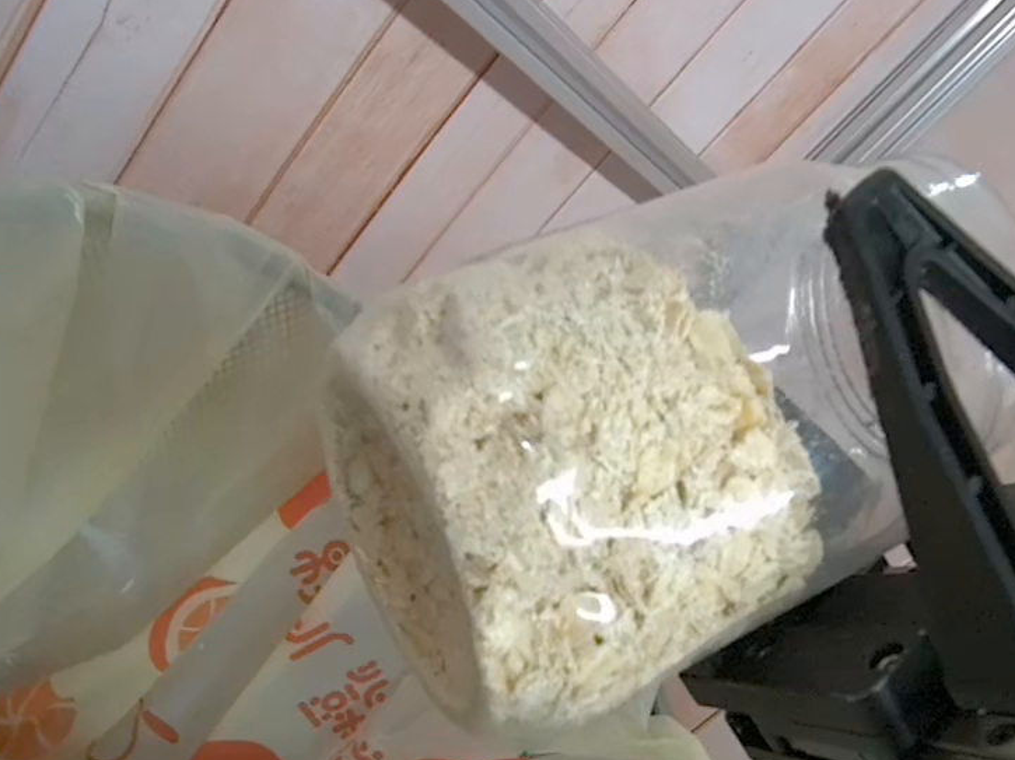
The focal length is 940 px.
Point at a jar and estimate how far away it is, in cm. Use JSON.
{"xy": [609, 461], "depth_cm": 14.5}
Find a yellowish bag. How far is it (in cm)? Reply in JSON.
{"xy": [30, 531], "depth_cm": 30.1}
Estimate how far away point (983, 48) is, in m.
0.689
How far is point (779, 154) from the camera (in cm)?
71.9
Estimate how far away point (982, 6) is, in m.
0.678
